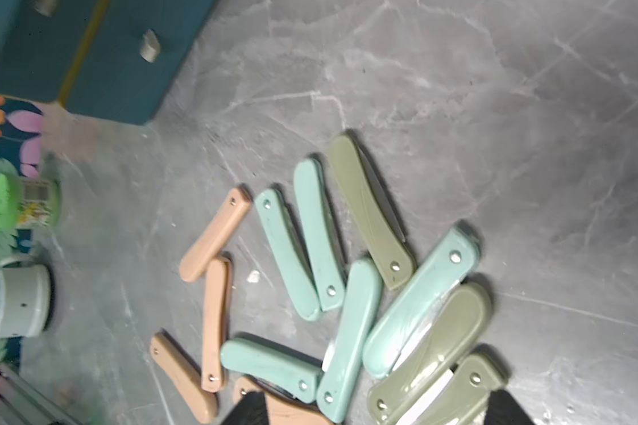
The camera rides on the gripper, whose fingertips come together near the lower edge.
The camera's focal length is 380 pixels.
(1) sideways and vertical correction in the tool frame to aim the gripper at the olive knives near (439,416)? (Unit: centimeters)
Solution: right 4.0 centimeters and down 10.9 centimeters
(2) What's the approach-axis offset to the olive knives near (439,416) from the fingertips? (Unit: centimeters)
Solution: ~7.6 centimeters
